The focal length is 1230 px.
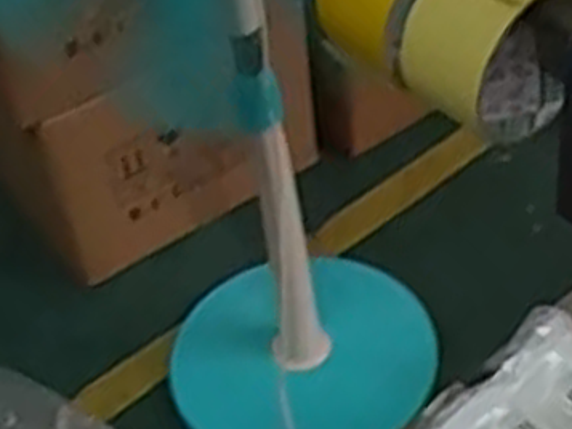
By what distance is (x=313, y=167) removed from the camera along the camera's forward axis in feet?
5.073

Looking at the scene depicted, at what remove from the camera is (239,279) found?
1.338m

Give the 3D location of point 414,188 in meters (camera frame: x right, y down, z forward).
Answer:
(0.154, -0.032, 1.476)

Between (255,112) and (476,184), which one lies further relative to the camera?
(476,184)

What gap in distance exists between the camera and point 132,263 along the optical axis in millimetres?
1449

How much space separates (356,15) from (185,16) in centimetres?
66.2

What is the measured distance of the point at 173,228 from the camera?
4.735ft

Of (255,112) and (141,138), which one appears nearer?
(255,112)

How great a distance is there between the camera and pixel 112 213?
1.390 metres

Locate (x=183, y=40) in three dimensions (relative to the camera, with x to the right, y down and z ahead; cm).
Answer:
(-10.4, -17.7, 125.4)

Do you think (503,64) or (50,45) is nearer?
(503,64)

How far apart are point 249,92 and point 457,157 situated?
1.650 feet

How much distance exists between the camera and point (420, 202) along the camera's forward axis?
146.4 centimetres

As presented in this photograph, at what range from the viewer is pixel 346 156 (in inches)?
61.26

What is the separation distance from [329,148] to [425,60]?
38.64 inches

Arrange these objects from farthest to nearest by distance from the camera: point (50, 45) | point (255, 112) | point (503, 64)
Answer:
1. point (50, 45)
2. point (255, 112)
3. point (503, 64)

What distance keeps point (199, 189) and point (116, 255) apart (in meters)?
0.123

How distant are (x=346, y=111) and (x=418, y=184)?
0.130 metres

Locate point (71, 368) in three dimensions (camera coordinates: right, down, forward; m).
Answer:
(-0.255, 0.183, 1.475)

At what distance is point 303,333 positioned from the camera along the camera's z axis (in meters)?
1.221

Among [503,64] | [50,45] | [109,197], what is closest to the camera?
[503,64]

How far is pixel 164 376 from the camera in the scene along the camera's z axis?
1.332 meters

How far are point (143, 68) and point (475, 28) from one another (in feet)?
2.548
